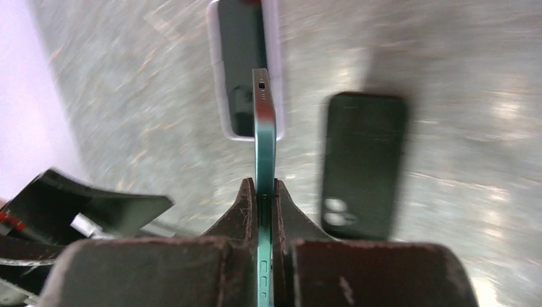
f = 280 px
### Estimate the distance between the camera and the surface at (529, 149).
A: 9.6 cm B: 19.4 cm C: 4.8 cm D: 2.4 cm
B

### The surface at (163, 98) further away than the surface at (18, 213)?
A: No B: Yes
B

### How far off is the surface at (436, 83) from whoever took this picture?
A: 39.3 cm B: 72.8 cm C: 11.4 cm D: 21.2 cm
D

